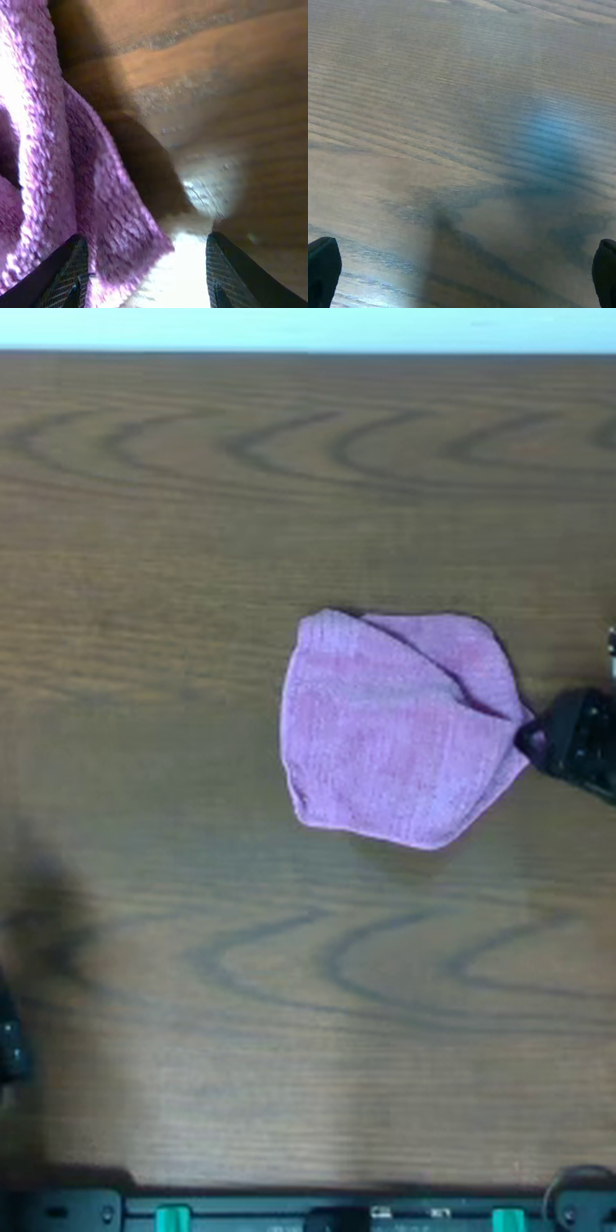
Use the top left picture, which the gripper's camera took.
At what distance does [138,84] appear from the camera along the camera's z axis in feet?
0.334

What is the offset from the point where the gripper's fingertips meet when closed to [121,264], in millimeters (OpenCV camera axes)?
(-9, 5, 5)

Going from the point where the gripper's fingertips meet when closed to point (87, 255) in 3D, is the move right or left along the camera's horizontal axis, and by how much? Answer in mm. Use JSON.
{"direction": "left", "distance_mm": 20}

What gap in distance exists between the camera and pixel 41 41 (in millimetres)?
101

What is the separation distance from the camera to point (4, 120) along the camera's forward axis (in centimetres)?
11.4

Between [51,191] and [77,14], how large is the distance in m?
0.072

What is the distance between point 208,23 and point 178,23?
0.40 inches

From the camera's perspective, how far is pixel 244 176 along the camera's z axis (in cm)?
8.9

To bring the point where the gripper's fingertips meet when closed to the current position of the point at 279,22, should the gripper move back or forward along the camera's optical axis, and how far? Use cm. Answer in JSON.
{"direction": "back", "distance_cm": 1.8}

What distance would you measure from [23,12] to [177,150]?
0.249 feet

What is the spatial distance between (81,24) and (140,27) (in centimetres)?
2.9

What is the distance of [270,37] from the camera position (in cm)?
7.8

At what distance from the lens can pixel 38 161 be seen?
0.090 metres

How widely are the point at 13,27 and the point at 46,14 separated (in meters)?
0.017

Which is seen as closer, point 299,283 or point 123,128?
point 299,283

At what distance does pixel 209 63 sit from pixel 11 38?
0.070m

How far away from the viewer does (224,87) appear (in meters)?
0.087

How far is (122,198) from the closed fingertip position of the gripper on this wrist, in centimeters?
2.0

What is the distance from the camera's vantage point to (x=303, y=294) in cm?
8.6

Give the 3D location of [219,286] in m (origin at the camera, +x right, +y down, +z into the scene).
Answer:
(0.018, 0.036, 0.075)

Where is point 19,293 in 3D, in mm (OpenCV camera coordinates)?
(-30, 31, 60)

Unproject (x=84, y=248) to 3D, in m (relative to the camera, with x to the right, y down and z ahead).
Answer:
(-0.024, 0.032, 0.095)

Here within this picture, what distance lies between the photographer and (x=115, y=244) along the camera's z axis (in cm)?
10.0

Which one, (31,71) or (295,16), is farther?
(31,71)
